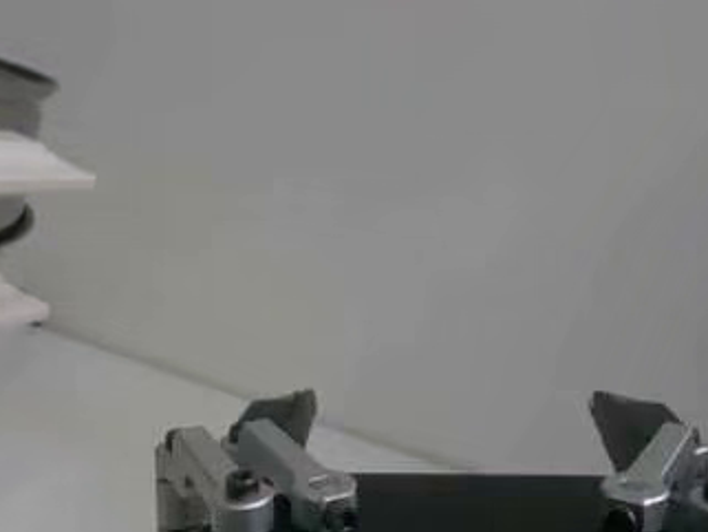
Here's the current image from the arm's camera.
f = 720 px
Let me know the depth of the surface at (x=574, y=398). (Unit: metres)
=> Roughly 0.542 metres from the viewpoint.
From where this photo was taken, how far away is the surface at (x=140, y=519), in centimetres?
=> Approximately 42.2 centimetres.
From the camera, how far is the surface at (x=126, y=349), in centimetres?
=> Depth: 63.6 centimetres.
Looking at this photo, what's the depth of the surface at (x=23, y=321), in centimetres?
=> About 31.4 centimetres from the camera.
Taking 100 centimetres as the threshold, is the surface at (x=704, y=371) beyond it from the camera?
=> Nope.
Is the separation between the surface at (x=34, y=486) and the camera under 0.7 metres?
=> Yep.
